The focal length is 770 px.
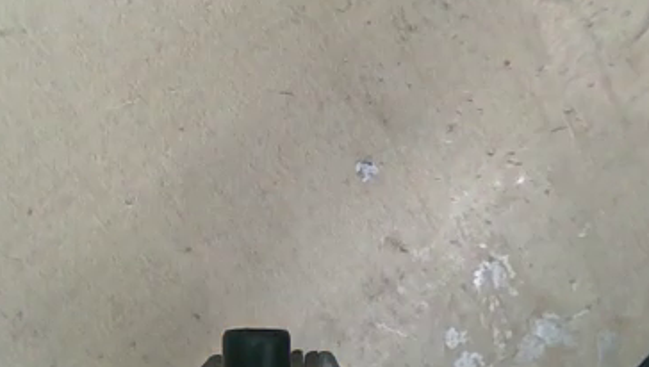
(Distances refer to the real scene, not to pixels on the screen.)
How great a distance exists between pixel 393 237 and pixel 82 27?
0.092m

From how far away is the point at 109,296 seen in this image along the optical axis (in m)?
0.178

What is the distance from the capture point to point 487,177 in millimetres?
208

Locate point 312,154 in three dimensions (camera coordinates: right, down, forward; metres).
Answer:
(-0.003, -0.007, 0.194)

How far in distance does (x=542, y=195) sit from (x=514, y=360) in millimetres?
46

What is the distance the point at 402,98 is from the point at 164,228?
70 mm

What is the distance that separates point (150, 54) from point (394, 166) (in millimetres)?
67

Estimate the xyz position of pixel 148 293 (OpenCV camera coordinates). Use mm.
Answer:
(-42, 26, 181)

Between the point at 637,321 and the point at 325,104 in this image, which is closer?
the point at 325,104

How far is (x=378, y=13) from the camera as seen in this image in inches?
7.95

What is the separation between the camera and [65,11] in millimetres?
179

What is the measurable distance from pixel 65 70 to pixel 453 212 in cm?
10.4

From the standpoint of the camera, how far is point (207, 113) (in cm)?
18.7

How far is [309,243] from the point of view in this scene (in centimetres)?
19.3

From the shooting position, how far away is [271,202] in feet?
0.625

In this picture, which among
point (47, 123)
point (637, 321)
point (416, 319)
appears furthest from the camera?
point (637, 321)

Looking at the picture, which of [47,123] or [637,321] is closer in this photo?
[47,123]

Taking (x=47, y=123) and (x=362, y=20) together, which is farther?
(x=362, y=20)

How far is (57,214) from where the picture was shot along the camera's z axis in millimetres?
176

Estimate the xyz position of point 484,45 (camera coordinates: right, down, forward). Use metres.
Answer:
(0.043, -0.037, 0.210)

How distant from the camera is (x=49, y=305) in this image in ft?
0.570

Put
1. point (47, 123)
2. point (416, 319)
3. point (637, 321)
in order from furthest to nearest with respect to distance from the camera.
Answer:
point (637, 321), point (416, 319), point (47, 123)

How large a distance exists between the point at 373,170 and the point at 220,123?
41 millimetres
